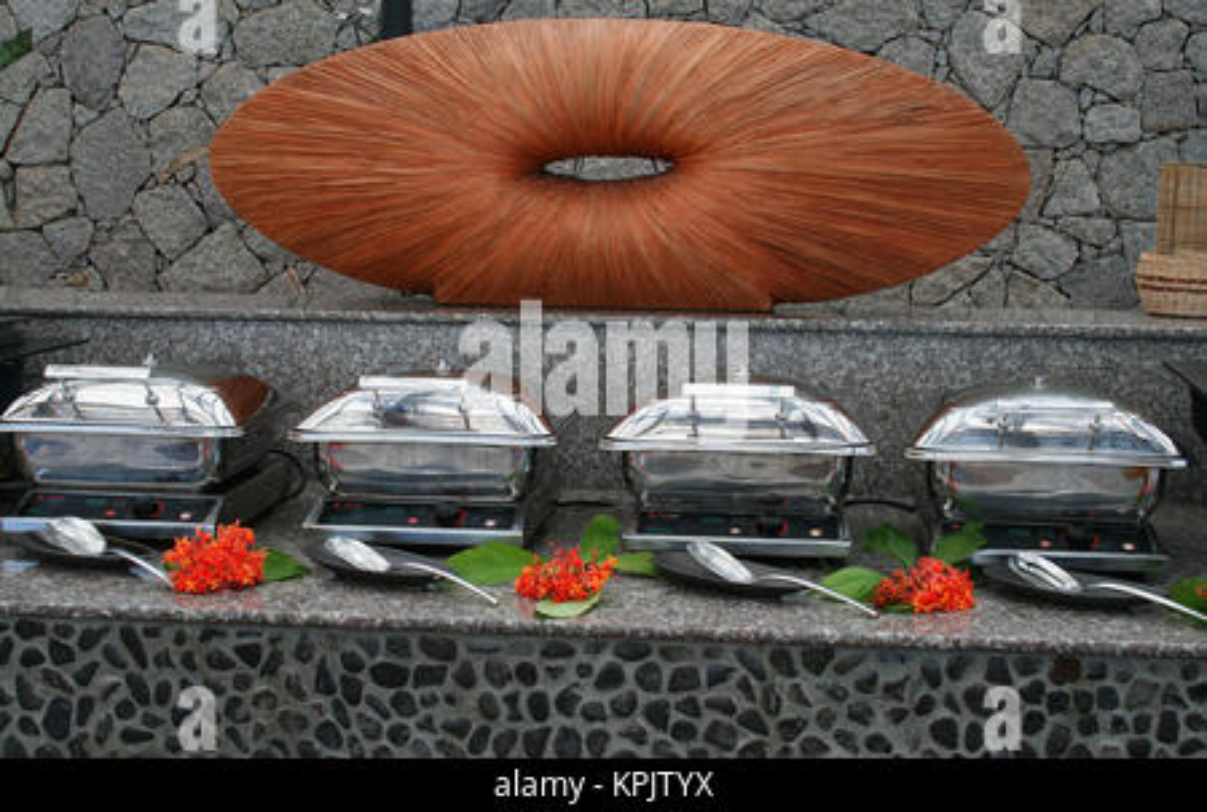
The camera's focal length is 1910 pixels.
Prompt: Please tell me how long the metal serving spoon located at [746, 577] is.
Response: Approx. 30 cm.

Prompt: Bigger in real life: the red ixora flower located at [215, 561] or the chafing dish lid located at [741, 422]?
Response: The chafing dish lid.

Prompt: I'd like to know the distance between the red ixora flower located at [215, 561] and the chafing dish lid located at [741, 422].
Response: Approx. 82 cm.

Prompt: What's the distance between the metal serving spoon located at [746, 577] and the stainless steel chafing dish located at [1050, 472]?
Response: Approx. 49 cm.

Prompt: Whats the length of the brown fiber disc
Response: Approx. 142 cm.

